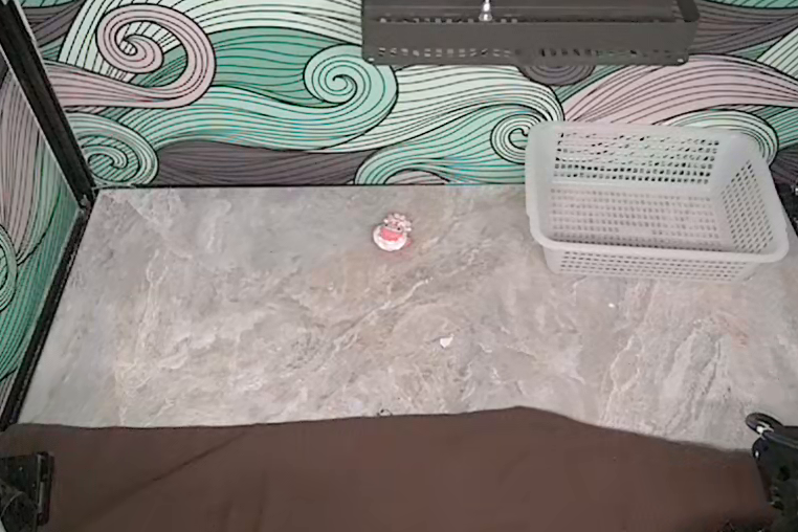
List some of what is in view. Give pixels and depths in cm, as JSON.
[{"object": "small pink white cupcake toy", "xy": [394, 235], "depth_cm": 114.7}, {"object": "white plastic laundry basket", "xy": [607, 200], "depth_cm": 123.0}]
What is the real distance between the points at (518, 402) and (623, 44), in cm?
47.5
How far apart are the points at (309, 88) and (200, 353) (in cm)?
42.4
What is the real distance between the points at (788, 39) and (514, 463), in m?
0.717
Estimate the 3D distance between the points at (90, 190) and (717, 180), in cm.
102.2
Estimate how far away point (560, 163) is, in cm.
124.2
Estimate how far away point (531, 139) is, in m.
1.186
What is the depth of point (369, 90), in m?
1.161
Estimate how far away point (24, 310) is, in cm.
110.5
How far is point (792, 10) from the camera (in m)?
1.052
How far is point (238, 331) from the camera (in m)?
1.074
